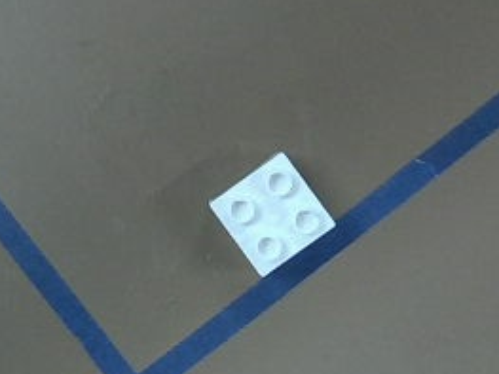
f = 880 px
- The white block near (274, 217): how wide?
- about 3.2 cm
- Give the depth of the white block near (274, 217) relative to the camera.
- about 31.5 cm
